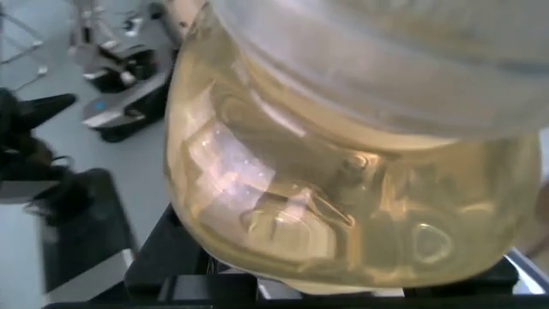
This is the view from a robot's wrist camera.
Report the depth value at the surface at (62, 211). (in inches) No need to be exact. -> 24 in
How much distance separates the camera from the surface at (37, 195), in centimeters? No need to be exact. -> 55 cm
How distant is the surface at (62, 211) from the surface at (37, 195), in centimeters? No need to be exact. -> 8 cm
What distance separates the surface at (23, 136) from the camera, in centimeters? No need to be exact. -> 50 cm
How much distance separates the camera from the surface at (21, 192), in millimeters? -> 527 mm
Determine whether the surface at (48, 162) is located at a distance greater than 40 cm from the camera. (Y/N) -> Y
